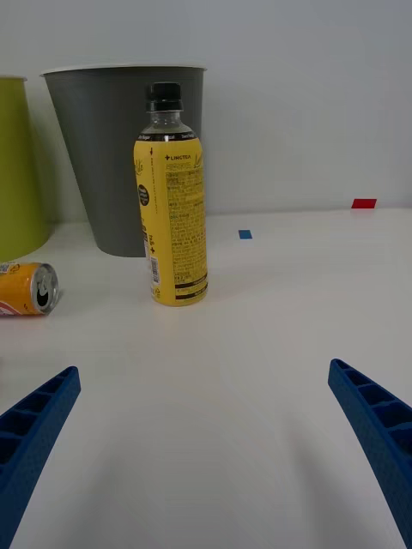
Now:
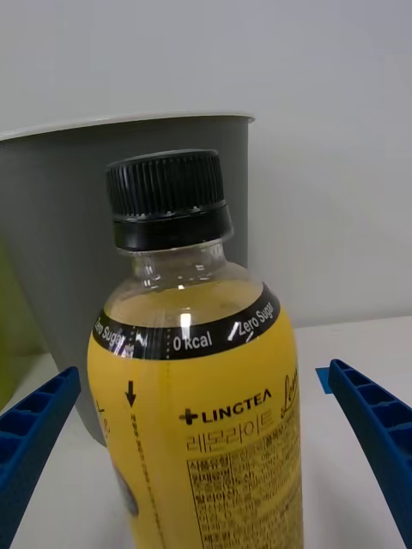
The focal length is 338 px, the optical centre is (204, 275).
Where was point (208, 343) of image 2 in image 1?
[173, 138]
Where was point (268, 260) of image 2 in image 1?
[219, 167]
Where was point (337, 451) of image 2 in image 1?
[239, 257]
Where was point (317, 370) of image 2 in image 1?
[241, 232]
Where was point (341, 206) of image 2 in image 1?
[268, 133]
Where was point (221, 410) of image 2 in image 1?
[176, 156]
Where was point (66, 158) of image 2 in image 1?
[113, 81]
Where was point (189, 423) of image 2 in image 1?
[167, 159]
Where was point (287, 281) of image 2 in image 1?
[231, 183]
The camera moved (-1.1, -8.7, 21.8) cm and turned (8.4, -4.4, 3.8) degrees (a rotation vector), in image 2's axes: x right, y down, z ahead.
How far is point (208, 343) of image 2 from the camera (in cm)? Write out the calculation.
Match in image 1: (173, 138)
Lens distortion: small
Corrected for the turn = (173, 138) rotated by (-8.4, 4.4, -3.8) degrees = (193, 195)
Parallax in y = 195 - 343 = -148 px
Pixels from centre = 195 - 275 = -80 px
Depth = (focal length * move down - pixels from centre * move ahead) / parallax = (338 * (-8.7) - (-80) * 21.8) / (-148) = (-2940.6 - (-1744)) / (-148) = -1196.6 / (-148) = 8.1 cm
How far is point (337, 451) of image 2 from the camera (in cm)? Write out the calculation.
Match in image 1: (239, 257)
Lens distortion: small
Corrected for the turn = (239, 257) rotated by (-8.4, 4.4, -3.8) degrees = (266, 304)
Parallax in y = 304 - 451 = -147 px
Pixels from centre = 304 - 275 = 29 px
Depth = (focal length * move down - pixels from centre * move ahead) / parallax = (338 * (-8.7) - 29 * 21.8) / (-147) = (-2940.6 - 632.2) / (-147) = -3572.8 / (-147) = 24.3 cm
